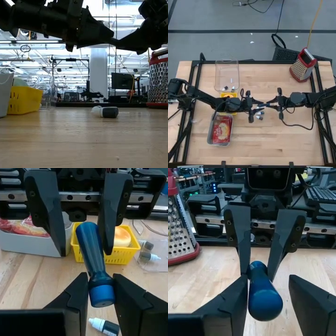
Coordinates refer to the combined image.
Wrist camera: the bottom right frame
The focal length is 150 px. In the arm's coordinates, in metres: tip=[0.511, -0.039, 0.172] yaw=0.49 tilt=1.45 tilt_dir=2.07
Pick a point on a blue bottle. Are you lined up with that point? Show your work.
Blue bottle: at (263, 297)
Going straight down, the gripper lands at: (267, 280)
Offset right in the image: about -0.004 m
Offset up in the image: about -0.027 m
Image right, in the arm's axes = (cos(yaw), sin(yaw)) = (cos(0.49), sin(0.49)) = (0.882, 0.471)
Image up, in the arm's axes = (-sin(yaw), cos(yaw)) = (-0.471, 0.882)
Move = offset right * image right + offset up * image up = -0.004 * (0.882, 0.471) + (-0.027) * (-0.471, 0.882) = (0.009, -0.026) m
New position = tip + move = (0.511, -0.039) + (0.009, -0.026) = (0.520, -0.065) m
Length of the move = sqrt(0.009^2 + (-0.026)^2) = 0.028 m
Lined up (within 0.02 m)? 0.028 >= 0.02, so no
